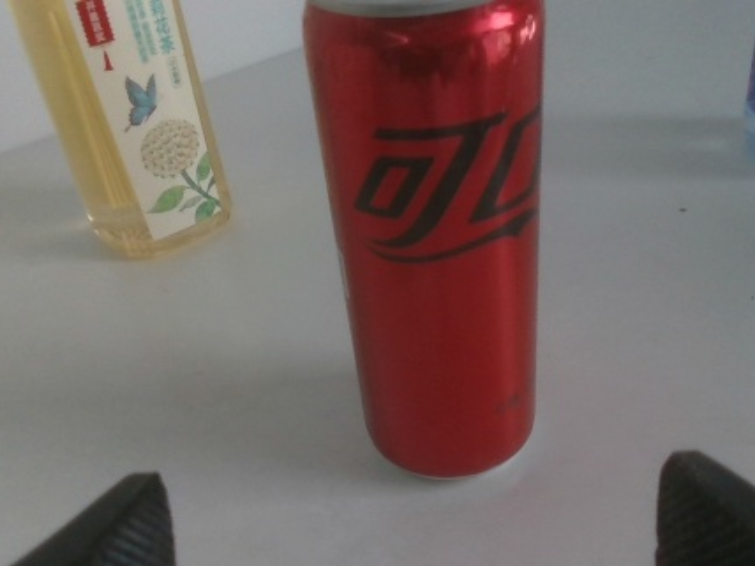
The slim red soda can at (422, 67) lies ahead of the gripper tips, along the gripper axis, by 3 inches.
